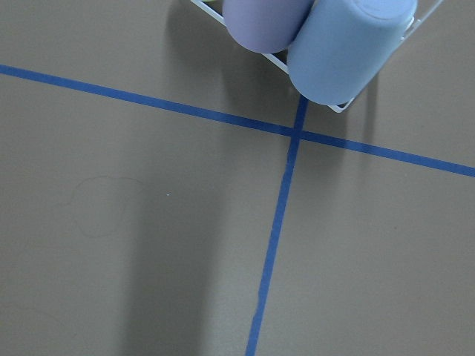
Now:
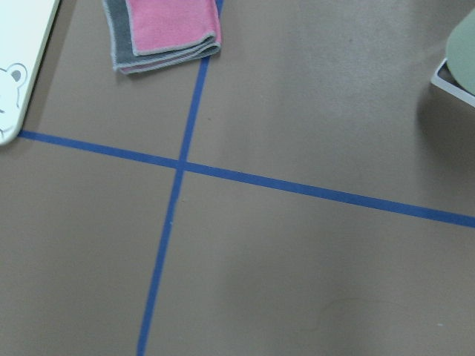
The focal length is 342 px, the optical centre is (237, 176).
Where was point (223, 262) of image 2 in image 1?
[25, 155]
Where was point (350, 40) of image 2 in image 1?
out of view
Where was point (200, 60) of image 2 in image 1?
out of view
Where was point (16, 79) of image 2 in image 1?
out of view
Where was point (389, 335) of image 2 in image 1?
[159, 209]
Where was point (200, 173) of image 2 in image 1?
[5, 75]
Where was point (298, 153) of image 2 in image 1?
[93, 57]
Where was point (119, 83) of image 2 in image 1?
out of view
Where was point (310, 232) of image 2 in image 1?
[100, 127]
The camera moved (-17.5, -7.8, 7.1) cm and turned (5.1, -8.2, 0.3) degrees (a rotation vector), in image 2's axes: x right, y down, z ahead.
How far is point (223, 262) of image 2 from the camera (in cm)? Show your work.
Same point in image 1: (25, 155)
Lens distortion: small
Corrected for the turn = (25, 155) rotated by (-5.1, 8.2, -0.3) degrees = (88, 187)
Parallax in x = 88 - 223 = -135 px
Pixels from centre = 88 - 237 = -149 px
Depth = (focal length * move right - pixels from centre * move ahead) / parallax = (342 * (-17.5) - (-149) * 7.1) / (-135) = (-5985 - (-1057.9)) / (-135) = -4927.1 / (-135) = 36.5 cm
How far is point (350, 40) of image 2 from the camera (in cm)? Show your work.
Same point in image 1: out of view, so can't triangulate
Depth by eye ~ 36.6 cm
